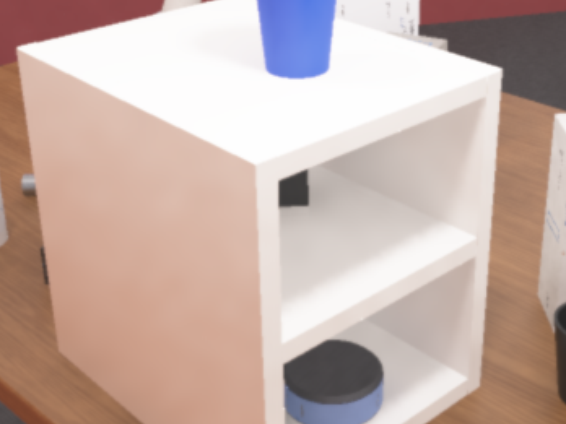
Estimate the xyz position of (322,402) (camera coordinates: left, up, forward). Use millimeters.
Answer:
(-32, -151, 800)

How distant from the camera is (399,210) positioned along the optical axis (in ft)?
2.785

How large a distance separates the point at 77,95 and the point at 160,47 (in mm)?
87

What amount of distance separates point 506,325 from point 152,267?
388 mm

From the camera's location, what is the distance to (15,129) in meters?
1.432

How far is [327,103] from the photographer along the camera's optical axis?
69.4 cm

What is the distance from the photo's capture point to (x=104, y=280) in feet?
2.715

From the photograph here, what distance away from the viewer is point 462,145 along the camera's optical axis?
0.781m

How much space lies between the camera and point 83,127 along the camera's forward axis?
0.768m

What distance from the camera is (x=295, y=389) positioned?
0.814 meters

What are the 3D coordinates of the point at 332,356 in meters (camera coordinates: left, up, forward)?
(-0.043, -0.122, 0.847)

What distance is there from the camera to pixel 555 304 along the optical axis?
3.099 ft

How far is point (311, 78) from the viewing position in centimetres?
73.8

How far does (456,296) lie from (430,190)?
95 millimetres

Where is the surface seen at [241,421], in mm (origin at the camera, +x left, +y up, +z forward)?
(29, -150, 727)

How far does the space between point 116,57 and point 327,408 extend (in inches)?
12.87
